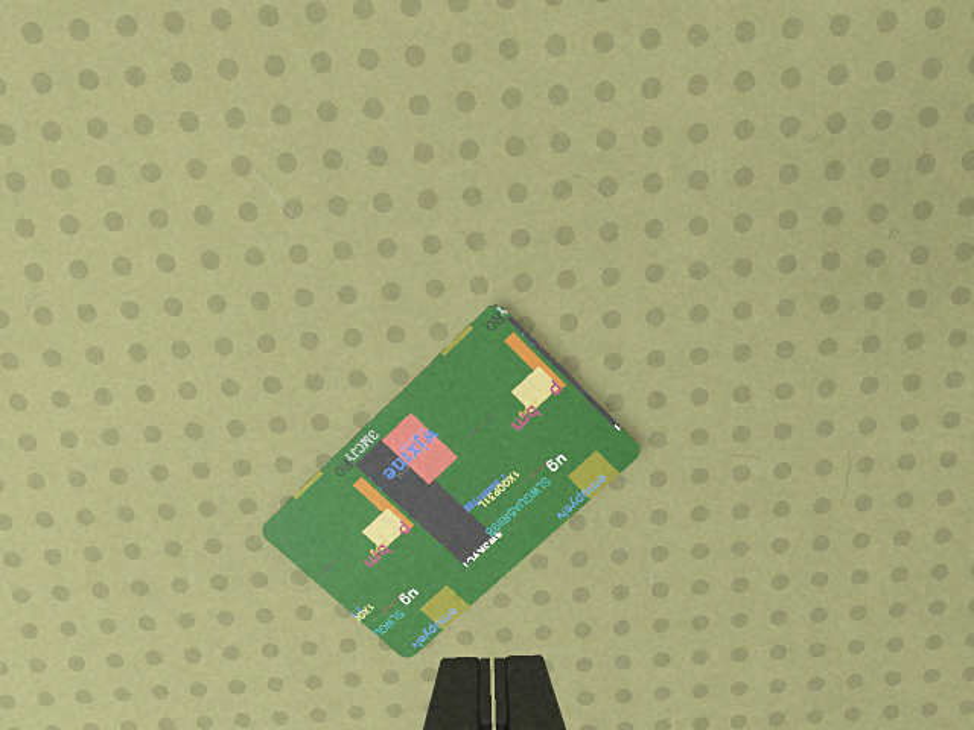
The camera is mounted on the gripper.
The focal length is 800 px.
**Question:** In the wrist camera, up or down from the end effector centerline, how far is the card?
**Answer:** 0.014m up

**Question:** If we only count the gripper's forward direction, how far is the card from the fingertips?
**Answer:** 0.069m

**Question:** Would the hand remain short of the surface at (673, 196) following a 0.1m forward move along its axis?
**Answer:** No

**Question:** Please give the horizontal and the vertical move that line up the jaws with the surface at (673, 196).
**Answer:** 0.043m to the right, then 0.086m up

